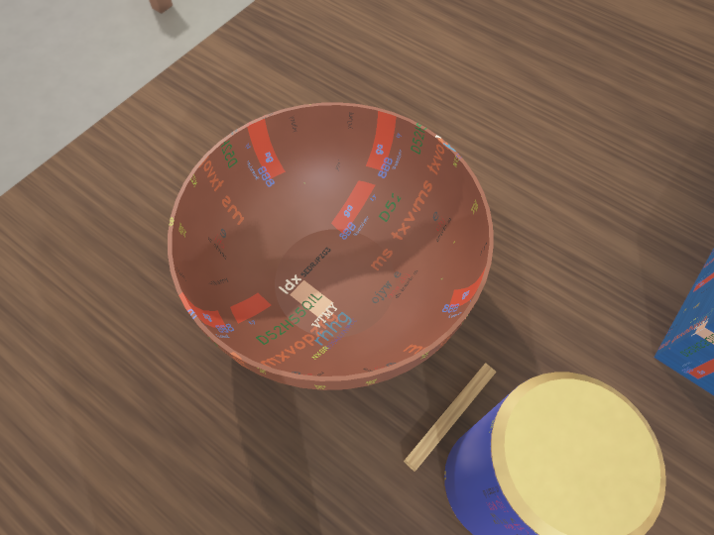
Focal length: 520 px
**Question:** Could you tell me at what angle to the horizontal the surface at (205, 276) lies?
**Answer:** 62°

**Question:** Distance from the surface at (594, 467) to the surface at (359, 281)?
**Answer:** 200mm

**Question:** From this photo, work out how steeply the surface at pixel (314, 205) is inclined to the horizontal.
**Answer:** 35°

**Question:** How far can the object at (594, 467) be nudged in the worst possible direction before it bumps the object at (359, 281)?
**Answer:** 40mm

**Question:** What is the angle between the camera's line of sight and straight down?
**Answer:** 27°

